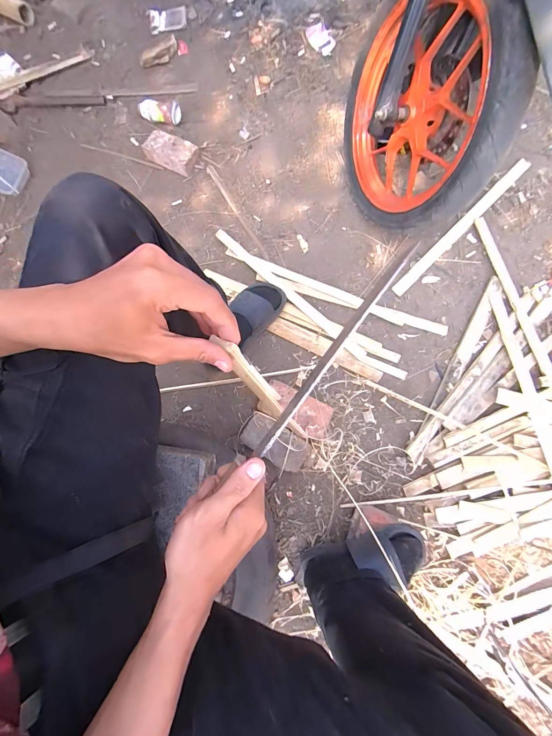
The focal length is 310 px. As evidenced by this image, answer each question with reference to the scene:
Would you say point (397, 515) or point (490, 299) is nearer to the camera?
point (397, 515)

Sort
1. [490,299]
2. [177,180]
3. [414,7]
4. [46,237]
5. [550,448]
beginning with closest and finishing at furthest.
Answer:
[46,237], [414,7], [550,448], [490,299], [177,180]

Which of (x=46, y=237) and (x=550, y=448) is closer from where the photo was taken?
(x=46, y=237)

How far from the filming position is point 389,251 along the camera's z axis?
35.23 inches

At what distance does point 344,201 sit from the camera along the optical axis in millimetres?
933

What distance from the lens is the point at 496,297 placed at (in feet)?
2.75

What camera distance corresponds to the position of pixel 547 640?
67.7cm

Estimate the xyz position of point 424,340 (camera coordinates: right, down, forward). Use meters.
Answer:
(0.393, -0.074, 0.832)

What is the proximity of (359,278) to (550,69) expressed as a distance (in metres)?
0.49

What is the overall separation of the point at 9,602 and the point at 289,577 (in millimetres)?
578

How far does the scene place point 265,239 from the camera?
2.979 feet

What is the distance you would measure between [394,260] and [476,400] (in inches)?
16.91

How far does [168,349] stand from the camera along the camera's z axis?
24.1 cm

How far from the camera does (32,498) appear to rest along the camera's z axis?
32.5cm

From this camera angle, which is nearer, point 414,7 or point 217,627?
point 217,627

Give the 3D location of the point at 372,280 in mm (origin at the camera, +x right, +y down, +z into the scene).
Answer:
(269, -245, 878)

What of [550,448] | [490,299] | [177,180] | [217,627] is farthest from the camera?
[177,180]

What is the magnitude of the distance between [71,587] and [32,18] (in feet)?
5.77

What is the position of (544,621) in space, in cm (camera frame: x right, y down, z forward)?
(58.2, 54.9, 68.2)

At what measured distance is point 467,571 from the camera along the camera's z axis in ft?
2.32

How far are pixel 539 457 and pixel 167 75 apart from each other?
156.6cm

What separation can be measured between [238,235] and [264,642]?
894 mm

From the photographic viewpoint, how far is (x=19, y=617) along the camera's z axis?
0.936 ft
